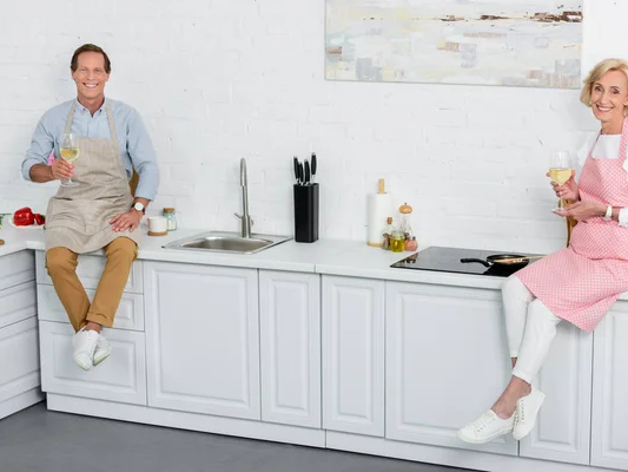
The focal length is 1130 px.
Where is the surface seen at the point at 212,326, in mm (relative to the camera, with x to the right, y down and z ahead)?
(-418, 372, 4677)

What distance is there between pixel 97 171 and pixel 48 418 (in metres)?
1.10

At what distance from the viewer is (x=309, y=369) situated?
4535 mm

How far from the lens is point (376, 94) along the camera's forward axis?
15.7 ft

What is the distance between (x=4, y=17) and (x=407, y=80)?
2.08m

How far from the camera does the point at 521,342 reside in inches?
160

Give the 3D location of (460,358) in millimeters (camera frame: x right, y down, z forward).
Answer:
(551, 460, 4268)

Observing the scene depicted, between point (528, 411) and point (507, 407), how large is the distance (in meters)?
0.08

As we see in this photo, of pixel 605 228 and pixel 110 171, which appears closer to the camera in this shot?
pixel 605 228

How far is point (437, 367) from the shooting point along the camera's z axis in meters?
4.32

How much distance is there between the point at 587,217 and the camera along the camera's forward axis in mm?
4106

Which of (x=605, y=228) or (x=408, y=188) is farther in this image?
(x=408, y=188)

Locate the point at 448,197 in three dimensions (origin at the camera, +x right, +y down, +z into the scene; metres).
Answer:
(0.56, -0.16, 4.76)

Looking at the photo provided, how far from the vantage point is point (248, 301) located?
459cm

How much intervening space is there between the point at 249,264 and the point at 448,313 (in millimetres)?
834

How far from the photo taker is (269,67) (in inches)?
196

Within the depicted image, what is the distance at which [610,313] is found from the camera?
4020 mm

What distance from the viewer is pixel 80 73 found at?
4867 millimetres

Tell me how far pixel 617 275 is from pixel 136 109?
7.84 feet

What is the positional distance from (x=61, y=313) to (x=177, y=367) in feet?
1.94

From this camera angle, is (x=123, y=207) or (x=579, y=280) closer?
(x=579, y=280)
